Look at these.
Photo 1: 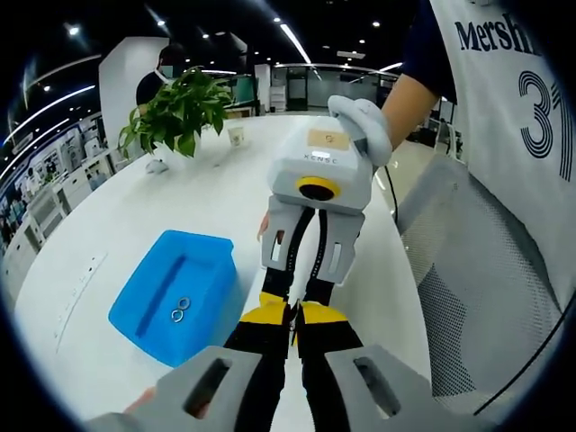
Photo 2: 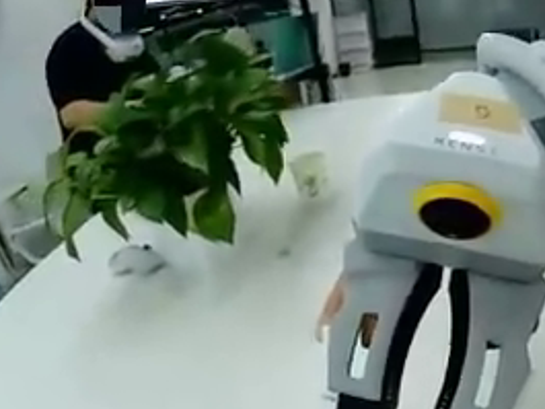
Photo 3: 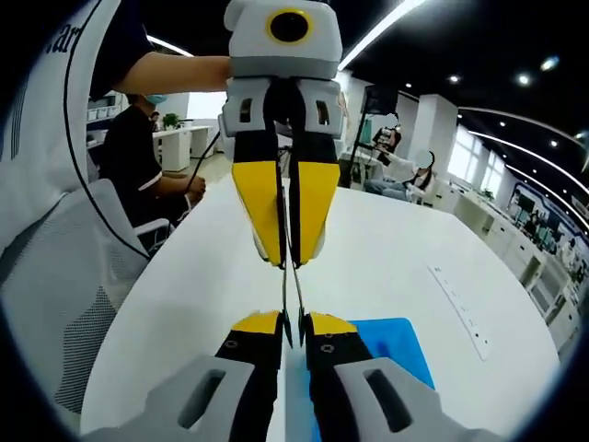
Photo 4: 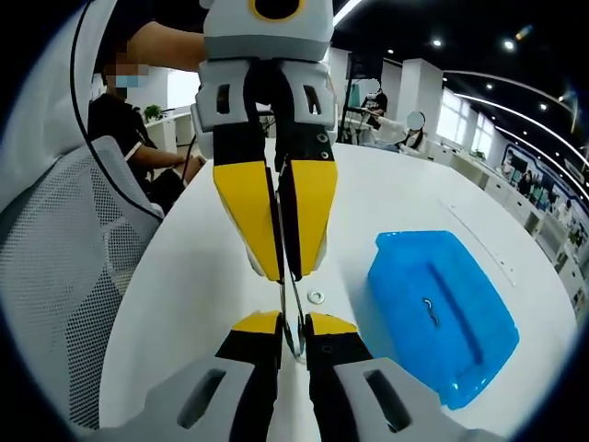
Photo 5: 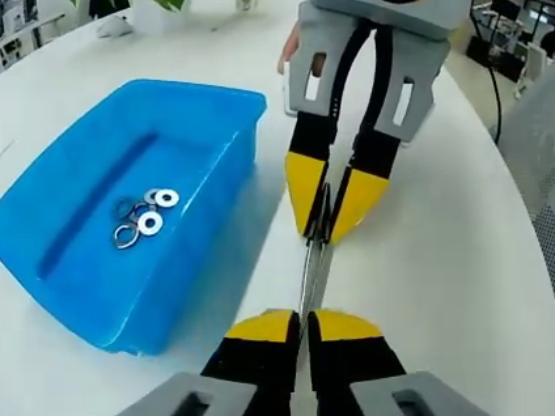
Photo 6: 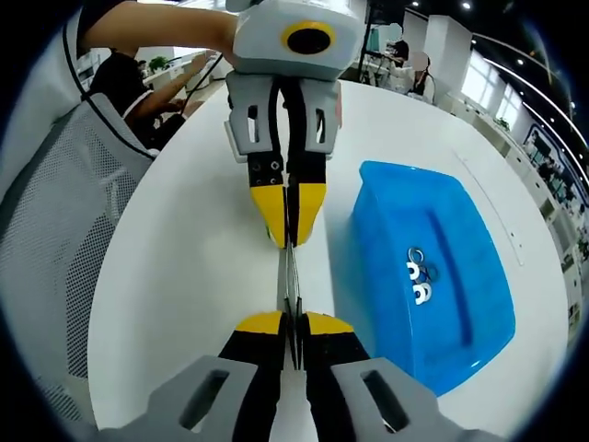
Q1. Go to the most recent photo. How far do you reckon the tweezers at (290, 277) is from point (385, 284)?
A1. Straight line: 66 mm.

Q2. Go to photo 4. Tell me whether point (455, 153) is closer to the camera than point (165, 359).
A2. no

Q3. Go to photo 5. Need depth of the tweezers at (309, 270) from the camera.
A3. It's 148 mm away.

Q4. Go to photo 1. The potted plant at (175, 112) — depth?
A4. The potted plant at (175, 112) sits about 367 mm away.

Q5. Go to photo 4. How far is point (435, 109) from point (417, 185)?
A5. About 4358 mm, straight-line.

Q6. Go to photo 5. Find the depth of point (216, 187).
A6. It's about 139 mm away.

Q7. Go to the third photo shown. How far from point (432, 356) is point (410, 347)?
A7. About 89 mm.

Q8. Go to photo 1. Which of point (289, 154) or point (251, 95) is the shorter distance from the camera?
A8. Point (289, 154) is nearer the lens.

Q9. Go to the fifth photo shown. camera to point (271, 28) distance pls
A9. Maybe 489 mm.

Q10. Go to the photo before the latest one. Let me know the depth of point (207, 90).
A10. It's roughly 175 mm from the lens.

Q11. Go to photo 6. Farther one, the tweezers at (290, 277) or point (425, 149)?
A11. The more distant is point (425, 149).

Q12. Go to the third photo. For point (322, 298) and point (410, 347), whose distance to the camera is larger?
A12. That would be point (322, 298).

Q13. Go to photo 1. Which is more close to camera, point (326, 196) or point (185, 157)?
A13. Should be point (326, 196).

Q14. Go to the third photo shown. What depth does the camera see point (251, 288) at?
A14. 264 mm or so.

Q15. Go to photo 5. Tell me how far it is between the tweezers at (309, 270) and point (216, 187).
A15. Roughly 66 mm.

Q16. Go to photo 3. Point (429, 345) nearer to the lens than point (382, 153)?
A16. yes

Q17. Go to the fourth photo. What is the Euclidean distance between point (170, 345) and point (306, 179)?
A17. It comes to 159 mm.

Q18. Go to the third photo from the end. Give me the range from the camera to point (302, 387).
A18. It's roughly 102 mm from the lens.

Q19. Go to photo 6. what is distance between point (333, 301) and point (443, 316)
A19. About 102 mm, straight-line.

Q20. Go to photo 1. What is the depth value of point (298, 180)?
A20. Estimated at 116 mm.

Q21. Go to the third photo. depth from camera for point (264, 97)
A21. Roughly 103 mm.

